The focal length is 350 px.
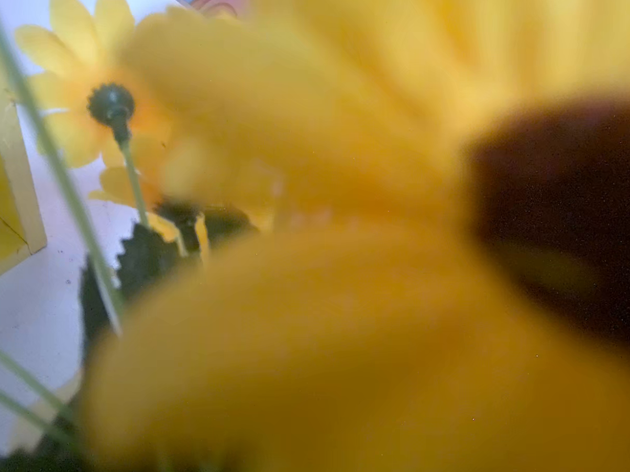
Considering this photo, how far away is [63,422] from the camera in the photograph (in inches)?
2.51

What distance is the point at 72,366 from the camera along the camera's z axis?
0.567ft

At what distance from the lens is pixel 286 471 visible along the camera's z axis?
0.058 m

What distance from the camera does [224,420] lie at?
61mm

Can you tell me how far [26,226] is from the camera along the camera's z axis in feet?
0.585

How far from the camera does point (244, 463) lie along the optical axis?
0.059m

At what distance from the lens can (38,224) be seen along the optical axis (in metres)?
0.184

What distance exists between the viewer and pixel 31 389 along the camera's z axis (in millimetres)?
158

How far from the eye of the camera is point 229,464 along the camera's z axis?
0.059 metres
